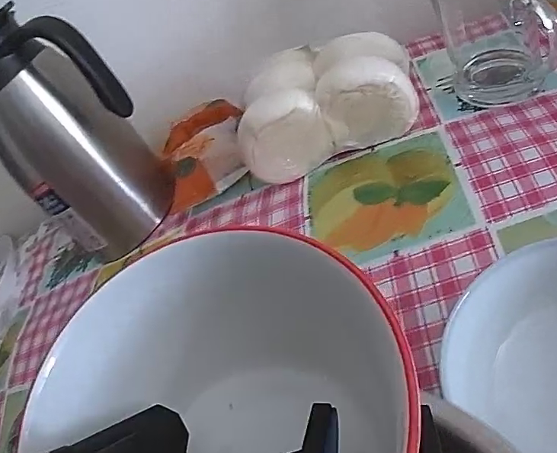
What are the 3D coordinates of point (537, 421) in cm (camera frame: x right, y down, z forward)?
(10.6, 8.0, 16.0)

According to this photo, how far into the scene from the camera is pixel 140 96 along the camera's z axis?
0.571 metres

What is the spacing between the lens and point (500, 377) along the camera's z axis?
17.9 centimetres

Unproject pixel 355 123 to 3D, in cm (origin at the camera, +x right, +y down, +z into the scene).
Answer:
(5.8, -8.2, 36.0)

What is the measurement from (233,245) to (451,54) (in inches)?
11.89

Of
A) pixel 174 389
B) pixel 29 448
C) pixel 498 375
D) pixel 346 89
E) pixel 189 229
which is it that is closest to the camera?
pixel 29 448

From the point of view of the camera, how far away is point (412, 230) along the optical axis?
0.979 ft

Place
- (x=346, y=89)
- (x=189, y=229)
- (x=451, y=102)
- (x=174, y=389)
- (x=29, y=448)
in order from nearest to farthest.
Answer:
1. (x=29, y=448)
2. (x=174, y=389)
3. (x=346, y=89)
4. (x=451, y=102)
5. (x=189, y=229)

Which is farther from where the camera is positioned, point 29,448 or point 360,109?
point 360,109

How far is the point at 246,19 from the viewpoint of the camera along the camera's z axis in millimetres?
511

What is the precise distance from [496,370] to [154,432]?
5.68 inches

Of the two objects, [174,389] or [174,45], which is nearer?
[174,389]

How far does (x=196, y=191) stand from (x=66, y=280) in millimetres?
208

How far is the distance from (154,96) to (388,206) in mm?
378

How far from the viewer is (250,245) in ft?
0.440

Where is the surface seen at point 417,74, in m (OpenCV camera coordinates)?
(0.130, -0.153, 0.432)

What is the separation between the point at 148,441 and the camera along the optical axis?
0.125 meters

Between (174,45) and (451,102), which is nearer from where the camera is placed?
(451,102)

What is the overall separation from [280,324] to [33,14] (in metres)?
0.555

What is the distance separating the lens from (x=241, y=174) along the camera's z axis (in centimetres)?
42.2

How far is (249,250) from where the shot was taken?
0.443 feet

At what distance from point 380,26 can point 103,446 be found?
0.522 metres

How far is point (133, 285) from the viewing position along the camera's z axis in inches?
5.67
